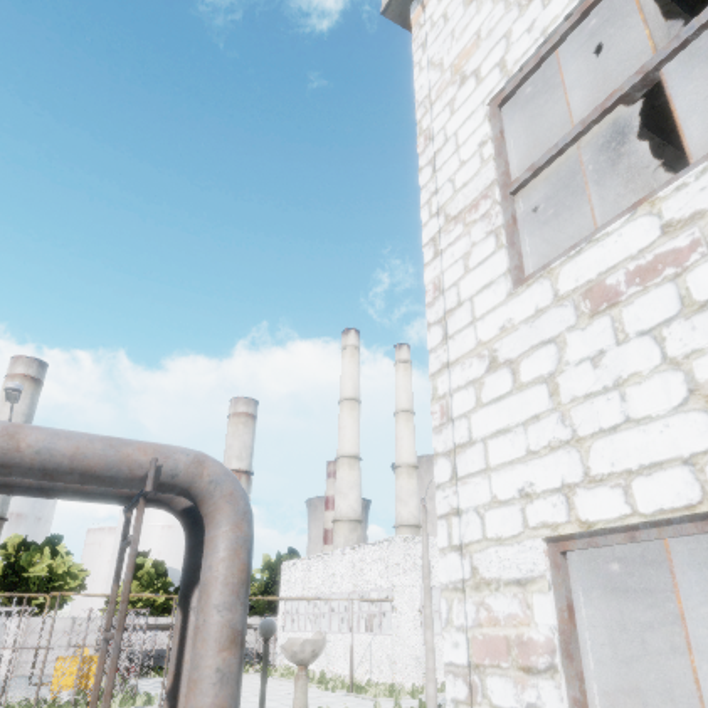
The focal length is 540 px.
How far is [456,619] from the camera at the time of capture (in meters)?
3.90

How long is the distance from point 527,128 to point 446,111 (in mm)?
1857

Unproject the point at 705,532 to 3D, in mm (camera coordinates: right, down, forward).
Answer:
(1738, 882, 2569)

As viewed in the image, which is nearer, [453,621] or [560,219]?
[453,621]

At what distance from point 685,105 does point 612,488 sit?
8.45 m

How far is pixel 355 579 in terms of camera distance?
34.2 metres

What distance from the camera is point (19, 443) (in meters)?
5.69

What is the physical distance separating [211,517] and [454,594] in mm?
3491

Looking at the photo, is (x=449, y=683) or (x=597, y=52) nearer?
(x=449, y=683)

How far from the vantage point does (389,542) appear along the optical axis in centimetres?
3182

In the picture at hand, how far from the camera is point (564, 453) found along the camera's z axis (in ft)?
11.1

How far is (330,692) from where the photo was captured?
93.1 ft

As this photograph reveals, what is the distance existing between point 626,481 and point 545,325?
4.13 feet

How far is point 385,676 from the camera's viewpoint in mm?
29099

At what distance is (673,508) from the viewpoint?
2696 mm

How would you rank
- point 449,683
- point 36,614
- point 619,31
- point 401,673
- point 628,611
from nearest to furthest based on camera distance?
point 449,683, point 628,611, point 619,31, point 401,673, point 36,614

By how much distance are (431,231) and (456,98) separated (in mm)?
1470

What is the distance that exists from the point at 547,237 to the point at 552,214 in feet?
1.52

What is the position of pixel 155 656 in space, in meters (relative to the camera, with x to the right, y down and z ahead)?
(-15.24, 23.44, 41.41)

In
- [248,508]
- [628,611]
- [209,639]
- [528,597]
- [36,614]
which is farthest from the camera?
[36,614]

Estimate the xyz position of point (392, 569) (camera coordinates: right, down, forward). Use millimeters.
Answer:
(2313, 12572, 30889)

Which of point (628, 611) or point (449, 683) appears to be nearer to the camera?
point (449, 683)

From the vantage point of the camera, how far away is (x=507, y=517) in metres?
3.70
